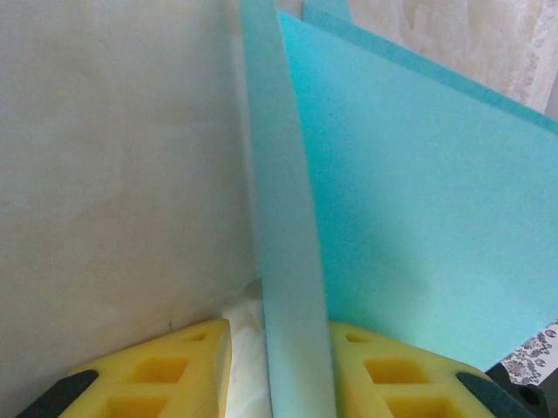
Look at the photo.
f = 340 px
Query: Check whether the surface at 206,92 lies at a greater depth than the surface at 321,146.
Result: no
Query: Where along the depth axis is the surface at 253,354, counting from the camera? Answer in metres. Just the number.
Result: 0.110
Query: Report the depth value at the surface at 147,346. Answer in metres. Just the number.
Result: 0.075
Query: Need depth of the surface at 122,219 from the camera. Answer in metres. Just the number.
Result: 0.066
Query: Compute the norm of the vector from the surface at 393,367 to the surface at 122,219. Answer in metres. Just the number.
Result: 0.063
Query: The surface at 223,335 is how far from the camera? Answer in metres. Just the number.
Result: 0.082
